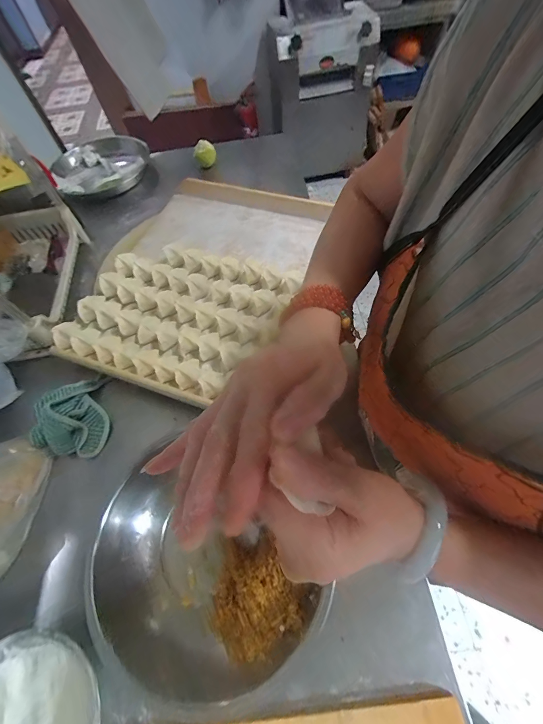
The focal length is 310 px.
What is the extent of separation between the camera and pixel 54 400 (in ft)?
1.644

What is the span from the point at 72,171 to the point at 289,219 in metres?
0.719

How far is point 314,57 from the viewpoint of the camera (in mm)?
1575

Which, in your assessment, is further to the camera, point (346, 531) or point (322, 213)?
point (322, 213)

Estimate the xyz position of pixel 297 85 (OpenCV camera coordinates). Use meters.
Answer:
(0.135, -1.431, 1.589)

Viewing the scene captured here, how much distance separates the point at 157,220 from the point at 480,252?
2.336 feet

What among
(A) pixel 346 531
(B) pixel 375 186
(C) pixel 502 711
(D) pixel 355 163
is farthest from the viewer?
(D) pixel 355 163

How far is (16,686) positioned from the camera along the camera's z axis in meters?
0.362

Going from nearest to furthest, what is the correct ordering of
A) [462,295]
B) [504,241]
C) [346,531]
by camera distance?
[346,531]
[504,241]
[462,295]

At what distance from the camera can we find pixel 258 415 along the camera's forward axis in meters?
0.159

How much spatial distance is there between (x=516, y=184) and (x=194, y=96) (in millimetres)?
2231

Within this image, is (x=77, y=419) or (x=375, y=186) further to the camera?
(x=77, y=419)

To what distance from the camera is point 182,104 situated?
5.834 ft

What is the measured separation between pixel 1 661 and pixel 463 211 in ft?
2.155

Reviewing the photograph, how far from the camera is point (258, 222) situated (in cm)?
70.9

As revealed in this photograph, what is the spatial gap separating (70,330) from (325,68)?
6.380ft

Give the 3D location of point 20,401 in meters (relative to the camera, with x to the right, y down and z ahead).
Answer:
(-0.453, 0.071, 0.555)

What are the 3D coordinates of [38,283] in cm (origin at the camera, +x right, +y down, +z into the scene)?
(-52.0, -17.6, 68.7)

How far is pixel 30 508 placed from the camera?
17.77 inches

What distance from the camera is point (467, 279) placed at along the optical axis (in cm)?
20.1

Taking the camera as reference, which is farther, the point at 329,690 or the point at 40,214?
the point at 40,214

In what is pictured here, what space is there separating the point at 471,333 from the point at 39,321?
64.5 centimetres

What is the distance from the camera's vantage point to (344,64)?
165.0 cm
